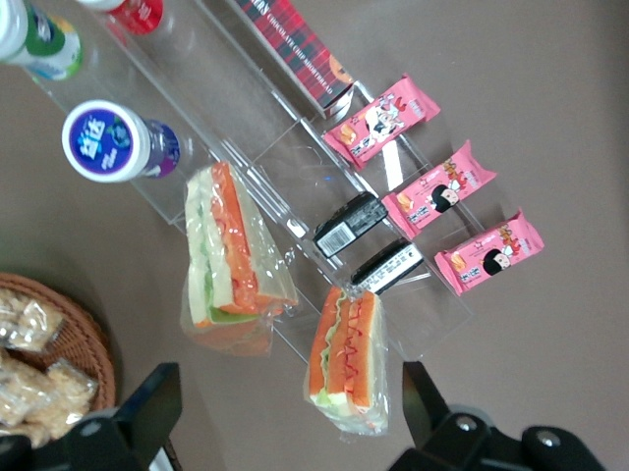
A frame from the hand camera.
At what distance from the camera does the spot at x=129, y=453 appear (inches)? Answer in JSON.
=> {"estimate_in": 3.1}
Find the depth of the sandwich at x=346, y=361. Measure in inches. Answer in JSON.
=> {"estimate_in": 11.0}
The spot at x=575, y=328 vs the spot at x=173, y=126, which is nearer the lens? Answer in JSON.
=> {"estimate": "spot at x=173, y=126"}
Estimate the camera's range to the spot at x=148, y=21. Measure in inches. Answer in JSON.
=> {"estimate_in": 14.3}
